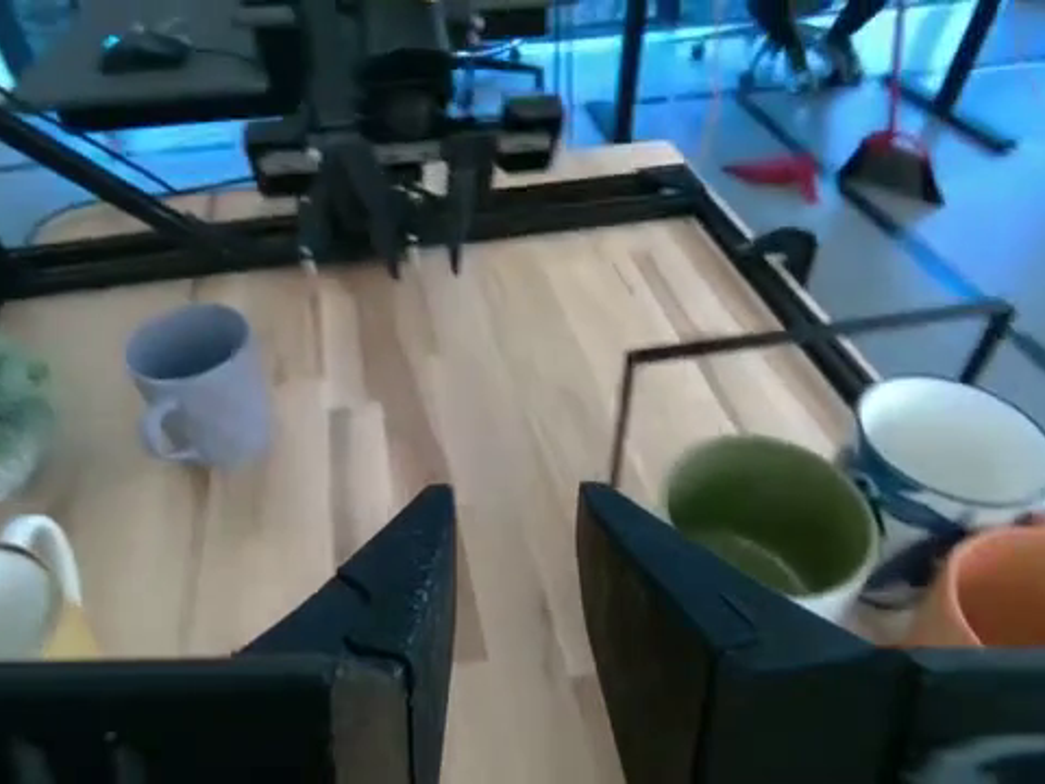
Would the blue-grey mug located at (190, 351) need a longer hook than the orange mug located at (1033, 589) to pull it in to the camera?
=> yes
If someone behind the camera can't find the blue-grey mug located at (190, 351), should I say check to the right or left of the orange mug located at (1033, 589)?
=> left
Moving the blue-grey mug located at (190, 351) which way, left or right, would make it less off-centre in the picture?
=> right
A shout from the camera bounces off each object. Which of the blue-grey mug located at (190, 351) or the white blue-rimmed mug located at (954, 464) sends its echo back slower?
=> the blue-grey mug
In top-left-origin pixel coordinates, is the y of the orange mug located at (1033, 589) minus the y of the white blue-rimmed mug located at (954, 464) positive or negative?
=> positive
